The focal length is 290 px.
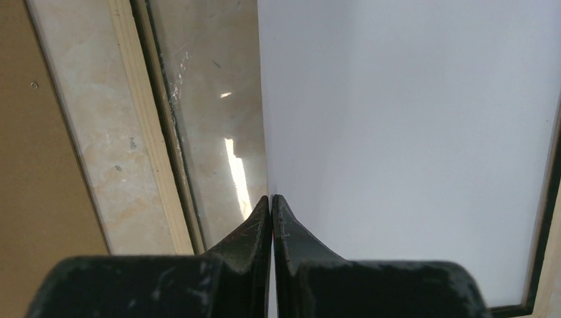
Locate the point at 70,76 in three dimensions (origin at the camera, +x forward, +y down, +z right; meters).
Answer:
(0.206, -0.062, -0.154)

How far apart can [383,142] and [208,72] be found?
0.145 meters

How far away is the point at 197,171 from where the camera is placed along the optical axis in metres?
0.234

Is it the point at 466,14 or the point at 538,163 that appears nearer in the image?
the point at 466,14

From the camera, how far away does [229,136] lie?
22.7 centimetres

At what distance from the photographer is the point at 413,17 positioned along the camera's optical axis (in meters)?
0.202

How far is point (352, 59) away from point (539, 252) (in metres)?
0.254

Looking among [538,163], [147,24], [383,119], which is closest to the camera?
[147,24]

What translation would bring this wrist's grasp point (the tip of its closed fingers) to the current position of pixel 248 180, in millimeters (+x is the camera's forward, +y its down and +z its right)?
(91, -4, -23)

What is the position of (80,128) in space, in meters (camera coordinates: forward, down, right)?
(0.219, -0.025, -0.155)

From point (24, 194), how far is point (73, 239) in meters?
0.053

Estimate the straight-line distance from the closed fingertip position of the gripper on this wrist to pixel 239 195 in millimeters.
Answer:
100

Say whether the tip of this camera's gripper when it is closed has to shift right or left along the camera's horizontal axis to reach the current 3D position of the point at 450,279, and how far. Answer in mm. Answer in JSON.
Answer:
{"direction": "right", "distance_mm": 23}

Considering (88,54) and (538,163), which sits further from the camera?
(538,163)

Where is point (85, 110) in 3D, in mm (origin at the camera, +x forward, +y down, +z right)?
(215, -38, -148)

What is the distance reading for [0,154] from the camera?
22.1 cm

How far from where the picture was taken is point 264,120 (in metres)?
0.218

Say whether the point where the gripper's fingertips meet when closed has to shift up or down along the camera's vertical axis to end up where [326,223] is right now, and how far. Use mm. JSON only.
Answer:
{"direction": "down", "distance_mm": 33}

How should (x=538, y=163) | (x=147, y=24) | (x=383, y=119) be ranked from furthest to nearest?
(x=538, y=163) → (x=383, y=119) → (x=147, y=24)

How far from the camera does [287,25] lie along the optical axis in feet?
0.652

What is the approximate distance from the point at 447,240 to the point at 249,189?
7.40 inches

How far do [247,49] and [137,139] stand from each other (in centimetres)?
11.0

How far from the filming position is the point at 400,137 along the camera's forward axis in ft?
0.749

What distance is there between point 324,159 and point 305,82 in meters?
0.061

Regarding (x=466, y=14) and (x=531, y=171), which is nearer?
(x=466, y=14)

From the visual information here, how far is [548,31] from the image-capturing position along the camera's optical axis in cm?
21.2

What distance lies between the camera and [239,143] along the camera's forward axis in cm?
22.9
